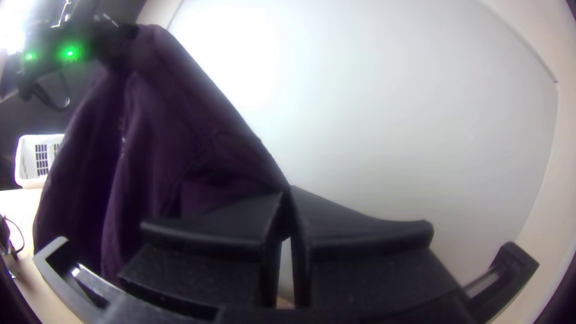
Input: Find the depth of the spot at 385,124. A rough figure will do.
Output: 51 centimeters.
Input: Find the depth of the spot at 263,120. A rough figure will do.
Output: 61 centimeters.
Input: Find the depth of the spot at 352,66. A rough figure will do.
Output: 54 centimeters.
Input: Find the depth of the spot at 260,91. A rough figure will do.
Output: 62 centimeters.
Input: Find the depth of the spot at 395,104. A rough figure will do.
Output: 50 centimeters.
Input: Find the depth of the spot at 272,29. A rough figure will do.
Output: 61 centimeters.
